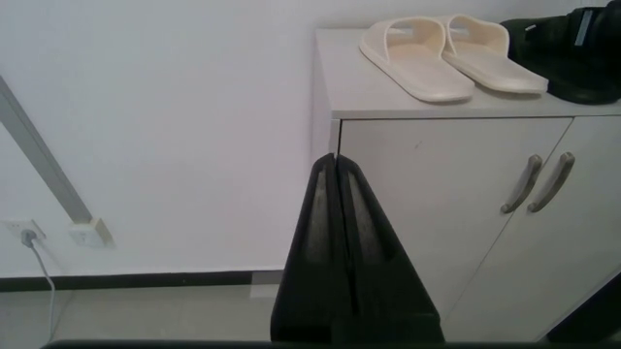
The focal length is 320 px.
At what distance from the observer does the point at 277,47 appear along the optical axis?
0.51 m

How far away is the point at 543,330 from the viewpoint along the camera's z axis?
63.6 centimetres

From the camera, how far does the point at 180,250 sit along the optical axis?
801 millimetres

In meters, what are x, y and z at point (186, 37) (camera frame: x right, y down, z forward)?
(-0.187, -0.221, 0.493)

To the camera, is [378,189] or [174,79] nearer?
[378,189]

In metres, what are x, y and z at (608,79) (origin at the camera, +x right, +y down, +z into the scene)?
(0.312, -0.103, 0.321)

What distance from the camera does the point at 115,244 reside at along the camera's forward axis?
0.77m

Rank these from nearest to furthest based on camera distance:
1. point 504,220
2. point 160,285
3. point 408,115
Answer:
point 408,115, point 504,220, point 160,285

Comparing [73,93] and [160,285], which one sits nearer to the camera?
[73,93]

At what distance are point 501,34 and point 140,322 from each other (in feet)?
3.18

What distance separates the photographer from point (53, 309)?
2.740 feet

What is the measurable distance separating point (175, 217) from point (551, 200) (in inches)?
27.45

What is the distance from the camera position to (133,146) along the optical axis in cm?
60.6

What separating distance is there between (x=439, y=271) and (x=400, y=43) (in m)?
0.33

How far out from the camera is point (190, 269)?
2.794ft

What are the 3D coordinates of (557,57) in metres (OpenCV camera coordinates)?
(0.289, -0.140, 0.358)

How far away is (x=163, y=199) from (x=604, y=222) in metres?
0.77

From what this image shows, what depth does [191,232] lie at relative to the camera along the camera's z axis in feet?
2.49

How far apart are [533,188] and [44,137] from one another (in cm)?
78.8

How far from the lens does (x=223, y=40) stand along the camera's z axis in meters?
0.50

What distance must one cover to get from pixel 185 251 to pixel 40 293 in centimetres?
44.5

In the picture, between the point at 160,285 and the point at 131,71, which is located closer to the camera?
the point at 131,71

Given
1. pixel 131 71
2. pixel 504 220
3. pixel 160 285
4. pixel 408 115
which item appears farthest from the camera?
pixel 160 285
